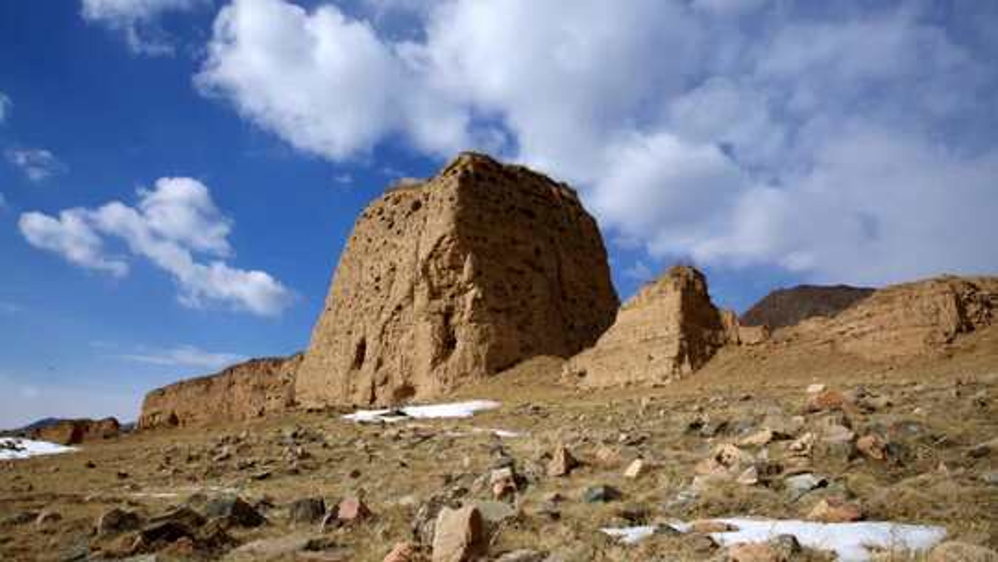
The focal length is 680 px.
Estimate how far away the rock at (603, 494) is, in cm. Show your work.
Opposite edges: (583, 494), (622, 494)
Physical size ~ 36.8 cm
Apparent size = 622 - 583 = 39 px
Distance from the camera = focal length * physical size / apparent size = 680 * 36.8 / 39 = 641.6 cm
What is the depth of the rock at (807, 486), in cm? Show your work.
Opposite edges: (786, 492), (824, 476)
Physical size ~ 35.7 cm
Apparent size = sqrt((824 - 786)**2 + (492 - 476)**2) = 41 px
Distance from the camera = focal length * physical size / apparent size = 680 * 35.7 / 41 = 592.1 cm
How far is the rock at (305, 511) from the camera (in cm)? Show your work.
Opposite edges: (289, 510), (326, 510)
Physical size ~ 37.4 cm
Apparent size = 326 - 289 = 37 px
Distance from the camera = focal length * physical size / apparent size = 680 * 37.4 / 37 = 687.4 cm
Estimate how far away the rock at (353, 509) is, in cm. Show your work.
Opposite edges: (336, 513), (371, 513)
Physical size ~ 32.8 cm
Apparent size = 371 - 336 = 35 px
Distance from the camera = focal length * physical size / apparent size = 680 * 32.8 / 35 = 637.3 cm
